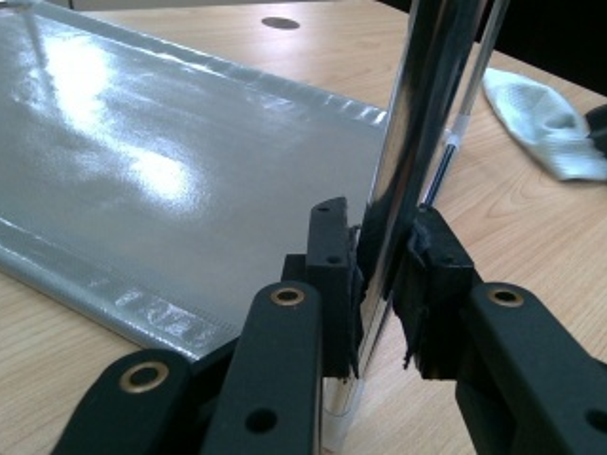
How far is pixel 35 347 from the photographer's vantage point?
0.553 ft

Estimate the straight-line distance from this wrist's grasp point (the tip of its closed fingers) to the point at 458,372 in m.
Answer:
0.04

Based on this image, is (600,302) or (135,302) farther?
(600,302)

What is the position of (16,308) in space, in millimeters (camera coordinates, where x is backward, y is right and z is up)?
(-181, -121, -34)

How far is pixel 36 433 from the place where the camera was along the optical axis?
14.6 cm

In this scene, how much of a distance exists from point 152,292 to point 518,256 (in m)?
0.20

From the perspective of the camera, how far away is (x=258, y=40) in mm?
468

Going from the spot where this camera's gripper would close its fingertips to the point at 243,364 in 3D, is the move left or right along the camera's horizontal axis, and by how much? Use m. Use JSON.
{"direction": "left", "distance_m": 0.025}

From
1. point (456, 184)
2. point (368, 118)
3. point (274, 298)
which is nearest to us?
point (274, 298)

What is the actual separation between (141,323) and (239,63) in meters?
0.30

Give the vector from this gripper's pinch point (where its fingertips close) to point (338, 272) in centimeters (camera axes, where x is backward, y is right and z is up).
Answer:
(3.4, -1.0, -0.1)

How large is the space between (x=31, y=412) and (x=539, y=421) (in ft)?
0.55

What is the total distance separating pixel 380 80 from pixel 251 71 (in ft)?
0.43

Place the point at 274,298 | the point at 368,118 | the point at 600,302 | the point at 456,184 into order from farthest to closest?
the point at 368,118, the point at 456,184, the point at 600,302, the point at 274,298

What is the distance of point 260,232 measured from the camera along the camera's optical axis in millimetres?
231

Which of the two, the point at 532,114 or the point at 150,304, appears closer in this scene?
the point at 150,304

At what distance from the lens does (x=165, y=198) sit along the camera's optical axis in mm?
245

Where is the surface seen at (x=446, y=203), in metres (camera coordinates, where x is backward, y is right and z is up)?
(-0.269, 0.096, 0.016)

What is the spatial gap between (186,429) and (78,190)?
21.9 cm

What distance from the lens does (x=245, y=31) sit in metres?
0.48

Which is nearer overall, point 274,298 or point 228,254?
point 274,298

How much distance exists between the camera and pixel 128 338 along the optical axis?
17.6cm

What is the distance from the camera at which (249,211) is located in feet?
0.80

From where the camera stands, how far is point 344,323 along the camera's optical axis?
0.08 m

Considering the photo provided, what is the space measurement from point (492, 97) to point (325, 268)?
40.8 centimetres

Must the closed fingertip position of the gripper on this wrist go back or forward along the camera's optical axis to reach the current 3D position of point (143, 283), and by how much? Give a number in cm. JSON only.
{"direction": "forward", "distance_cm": 8.5}

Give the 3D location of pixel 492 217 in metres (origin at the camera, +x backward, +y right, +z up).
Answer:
(-0.264, 0.125, 0.007)
